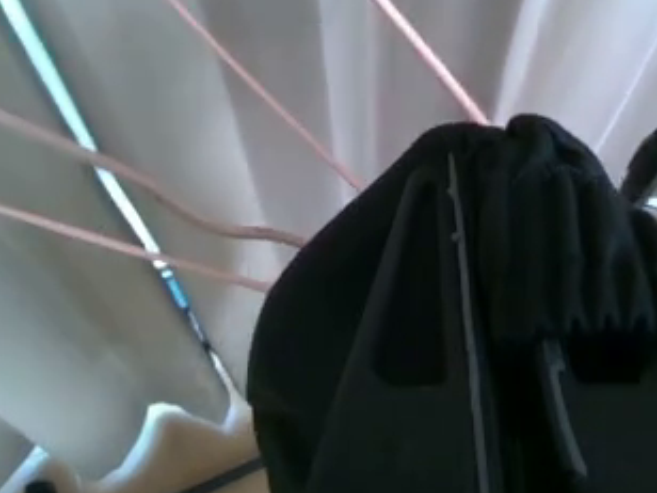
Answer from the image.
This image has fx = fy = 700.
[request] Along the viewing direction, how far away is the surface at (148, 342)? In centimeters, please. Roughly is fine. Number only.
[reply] 96
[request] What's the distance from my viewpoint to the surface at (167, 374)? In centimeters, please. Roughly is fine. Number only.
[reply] 108
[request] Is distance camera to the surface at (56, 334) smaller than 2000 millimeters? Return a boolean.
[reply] true
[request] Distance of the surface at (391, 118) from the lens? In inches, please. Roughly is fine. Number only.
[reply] 32
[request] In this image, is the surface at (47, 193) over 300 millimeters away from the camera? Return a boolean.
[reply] true
